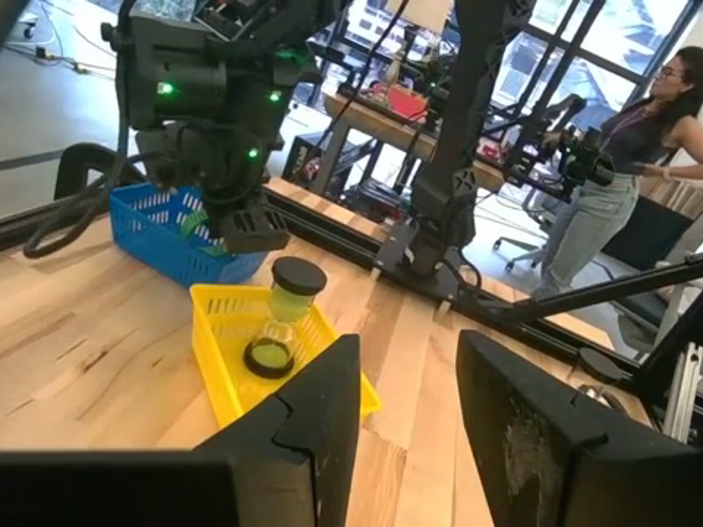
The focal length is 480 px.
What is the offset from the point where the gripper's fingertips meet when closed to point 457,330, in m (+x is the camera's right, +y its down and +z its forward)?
(0.127, 0.069, 0.517)

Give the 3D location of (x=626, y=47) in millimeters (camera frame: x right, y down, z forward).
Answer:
(2023, -1593, 3397)

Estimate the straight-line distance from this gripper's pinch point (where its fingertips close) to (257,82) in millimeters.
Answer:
315

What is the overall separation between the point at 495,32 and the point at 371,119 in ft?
4.830

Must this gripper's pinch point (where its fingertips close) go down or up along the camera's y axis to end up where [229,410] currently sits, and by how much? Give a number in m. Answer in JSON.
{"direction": "down", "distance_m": 0.079}

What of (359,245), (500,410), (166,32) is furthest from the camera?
(359,245)

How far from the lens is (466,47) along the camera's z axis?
511 mm

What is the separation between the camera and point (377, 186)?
3.144 m

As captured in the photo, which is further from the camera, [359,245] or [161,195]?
[359,245]

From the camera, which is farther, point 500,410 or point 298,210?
point 298,210

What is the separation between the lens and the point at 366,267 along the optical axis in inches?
26.75

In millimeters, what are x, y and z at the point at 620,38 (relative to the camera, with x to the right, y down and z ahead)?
(1977, -1655, 3394)

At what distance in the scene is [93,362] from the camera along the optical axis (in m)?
0.367

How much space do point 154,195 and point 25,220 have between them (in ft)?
0.417

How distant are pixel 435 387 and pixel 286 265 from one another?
8.65 inches

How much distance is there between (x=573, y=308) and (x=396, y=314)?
0.812 feet

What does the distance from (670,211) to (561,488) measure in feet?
14.230

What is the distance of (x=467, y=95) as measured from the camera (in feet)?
1.742

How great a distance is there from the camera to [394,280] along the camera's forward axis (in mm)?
672

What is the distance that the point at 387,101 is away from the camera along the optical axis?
201.5 centimetres

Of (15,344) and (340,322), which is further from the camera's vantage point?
(340,322)

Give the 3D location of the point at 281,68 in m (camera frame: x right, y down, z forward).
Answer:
(-0.053, -0.150, 0.367)

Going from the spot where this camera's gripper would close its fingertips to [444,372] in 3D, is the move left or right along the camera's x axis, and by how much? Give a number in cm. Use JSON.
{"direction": "right", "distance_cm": 9.0}

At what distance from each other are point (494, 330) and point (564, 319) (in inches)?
7.38

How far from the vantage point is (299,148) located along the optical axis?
2644 mm

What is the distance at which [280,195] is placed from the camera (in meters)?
0.757

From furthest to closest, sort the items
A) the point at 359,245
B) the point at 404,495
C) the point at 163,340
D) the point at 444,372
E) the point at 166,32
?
1. the point at 359,245
2. the point at 444,372
3. the point at 163,340
4. the point at 404,495
5. the point at 166,32
